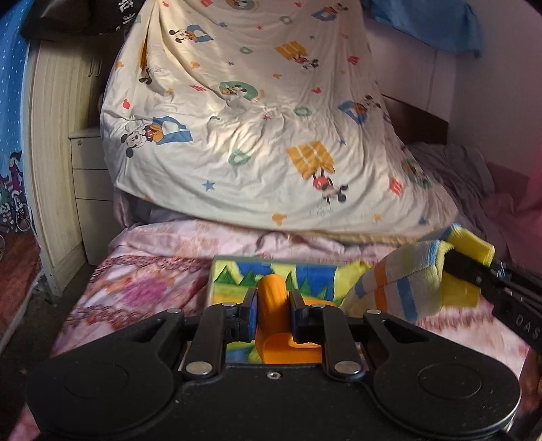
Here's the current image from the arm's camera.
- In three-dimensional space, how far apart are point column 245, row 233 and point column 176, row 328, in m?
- Around 0.532m
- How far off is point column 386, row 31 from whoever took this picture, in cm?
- Around 101.3cm
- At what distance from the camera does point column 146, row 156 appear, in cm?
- Around 50.5cm
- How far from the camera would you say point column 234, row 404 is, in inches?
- Around 1.9in
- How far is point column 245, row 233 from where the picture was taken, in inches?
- Around 24.1in
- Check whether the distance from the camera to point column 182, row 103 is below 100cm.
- Yes
